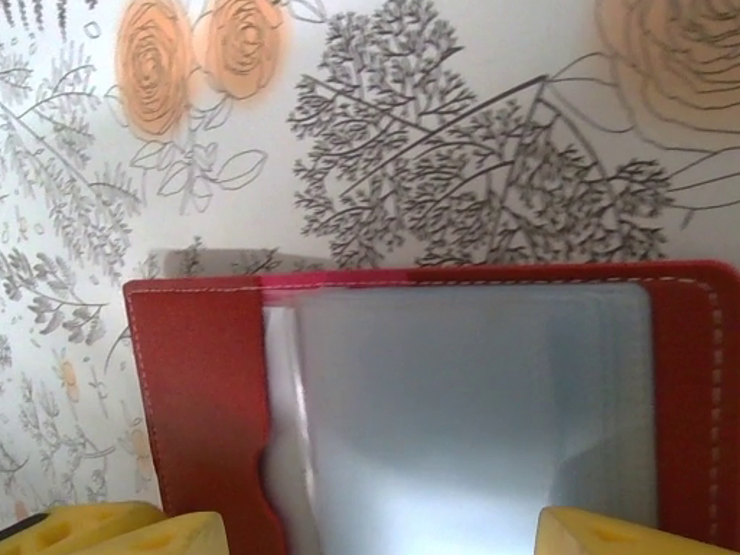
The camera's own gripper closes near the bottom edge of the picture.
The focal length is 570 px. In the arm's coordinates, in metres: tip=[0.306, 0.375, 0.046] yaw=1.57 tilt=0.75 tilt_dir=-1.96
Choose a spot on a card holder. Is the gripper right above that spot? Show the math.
Card holder: at (205, 410)
Where the gripper would land: (460, 484)
Offset right in the image ~ -0.078 m
Offset up in the image ~ 0.001 m
Image right, in the arm's axes = (cos(yaw), sin(yaw)) = (cos(1.57), sin(1.57)) = (0.001, 1.000)
Image up, in the arm's axes = (-sin(yaw), cos(yaw)) = (-1.000, 0.001)
Move = offset right * image right + offset up * image up = -0.078 * (0.001, 1.000) + 0.001 * (-1.000, 0.001) = (-0.001, -0.078) m
Target = tip + move = (0.306, 0.375) + (-0.001, -0.078) = (0.305, 0.297) m
Length of the move = sqrt((-0.001)**2 + (-0.078)**2) = 0.078 m
Lined up (within 0.02 m)? 0.078 >= 0.02, so no
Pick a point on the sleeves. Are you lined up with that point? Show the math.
Sleeves: at (472, 410)
Where the gripper would land: (460, 484)
Offset right in the image ~ 0.003 m
Offset up in the image ~ 0.016 m
Image right, in the arm's axes = (cos(yaw), sin(yaw)) = (cos(1.57), sin(1.57)) = (0.001, 1.000)
Image up, in the arm's axes = (-sin(yaw), cos(yaw)) = (-1.000, 0.001)
Move = offset right * image right + offset up * image up = 0.003 * (0.001, 1.000) + 0.016 * (-1.000, 0.001) = (-0.016, 0.003) m
Target = tip + move = (0.306, 0.375) + (-0.016, 0.003) = (0.290, 0.378) m
Length of the move = sqrt((-0.016)**2 + 0.003**2) = 0.016 m
Lined up (within 0.02 m)? 0.016 < 0.02, so yes
